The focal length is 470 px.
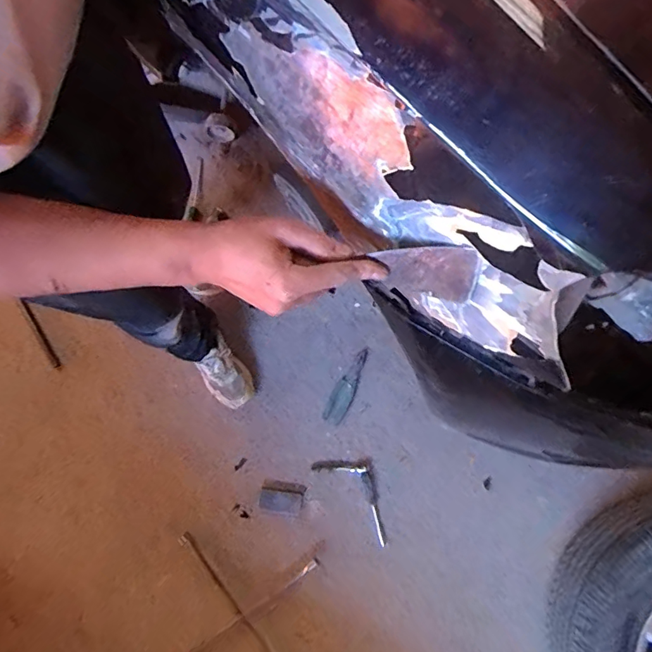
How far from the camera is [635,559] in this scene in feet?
3.287

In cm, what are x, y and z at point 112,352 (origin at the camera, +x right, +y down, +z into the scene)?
(-58.4, 7.2, 128.9)

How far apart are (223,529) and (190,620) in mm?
213

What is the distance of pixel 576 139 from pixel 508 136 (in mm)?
42

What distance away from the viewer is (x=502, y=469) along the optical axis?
4.095 ft

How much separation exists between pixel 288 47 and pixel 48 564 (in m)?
1.332

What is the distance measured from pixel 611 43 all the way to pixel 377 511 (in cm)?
113.6

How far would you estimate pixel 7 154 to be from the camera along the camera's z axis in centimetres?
42.4

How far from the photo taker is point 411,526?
3.978 ft

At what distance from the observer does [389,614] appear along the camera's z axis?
3.893ft

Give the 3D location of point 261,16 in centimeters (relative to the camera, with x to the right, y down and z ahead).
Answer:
(-4.7, -22.9, 34.8)

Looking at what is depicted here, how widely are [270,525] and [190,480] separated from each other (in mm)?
247

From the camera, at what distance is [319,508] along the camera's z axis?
1.221m

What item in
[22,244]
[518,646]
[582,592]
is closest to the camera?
[22,244]

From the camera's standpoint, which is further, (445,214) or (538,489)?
(538,489)

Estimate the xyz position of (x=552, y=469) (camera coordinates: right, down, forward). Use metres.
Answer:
(0.610, 0.386, 1.270)

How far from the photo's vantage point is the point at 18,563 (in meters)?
1.183

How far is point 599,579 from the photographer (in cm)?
102.3

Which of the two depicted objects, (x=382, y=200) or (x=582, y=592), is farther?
(x=582, y=592)

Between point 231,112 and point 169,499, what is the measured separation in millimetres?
1064

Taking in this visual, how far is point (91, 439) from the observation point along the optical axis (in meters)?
1.295

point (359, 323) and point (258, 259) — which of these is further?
point (359, 323)

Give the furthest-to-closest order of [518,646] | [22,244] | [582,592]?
1. [518,646]
2. [582,592]
3. [22,244]
